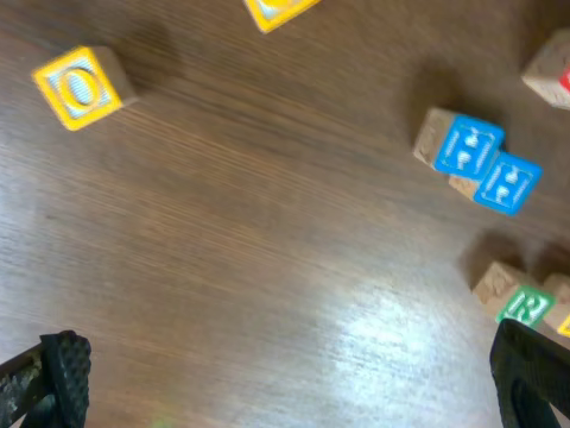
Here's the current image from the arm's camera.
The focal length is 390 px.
- Would you say the yellow cube seen at <81, 81> is narrower than 2.8in? Return JSON.
- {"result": true}
- Compared with the yellow cube seen at <81, 81>, is the blue cube seen at <474, 138> on the right or the left in the picture? Return JSON.
- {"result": "right"}
